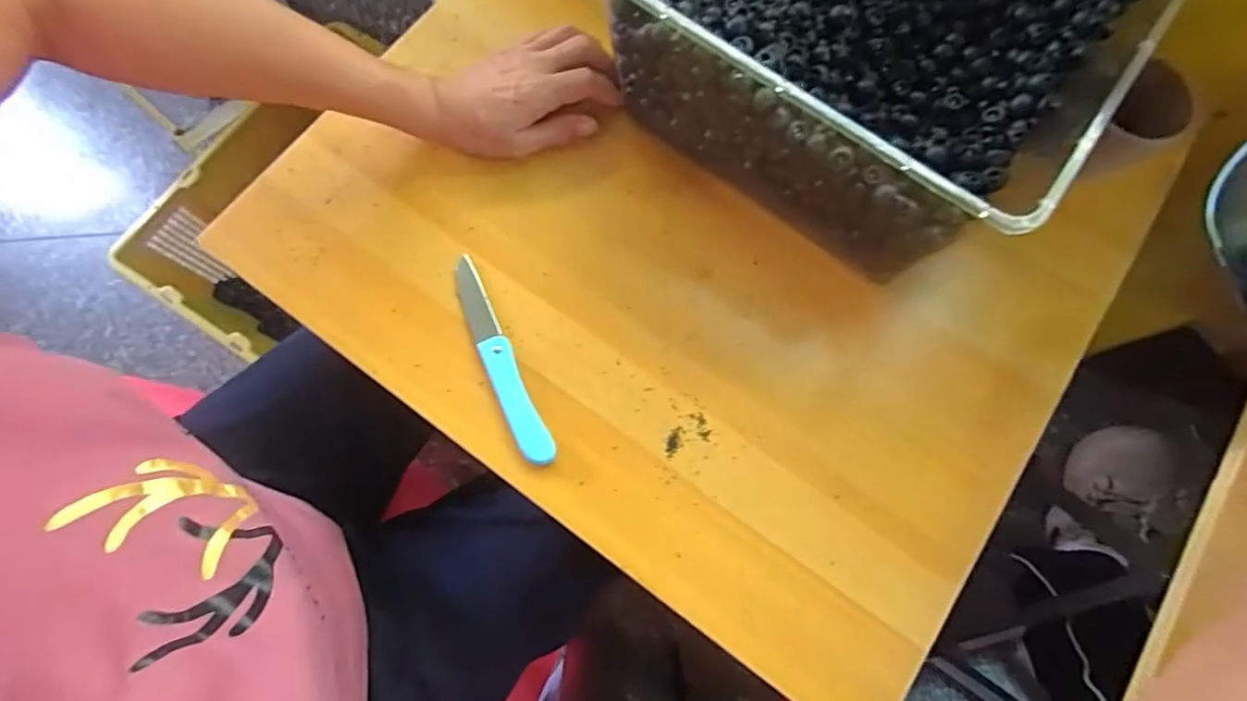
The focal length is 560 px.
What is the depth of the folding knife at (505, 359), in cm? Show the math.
Opposite edges: (456, 263), (547, 465)
Actual size across the line of sight ≈ 16.2 cm
Apparent size = √((547 - 456)² + (465 - 263)²) = 222 px
Distance = focal length × actual size / apparent size = 560 × 16.2 / 222 = 40.9 cm
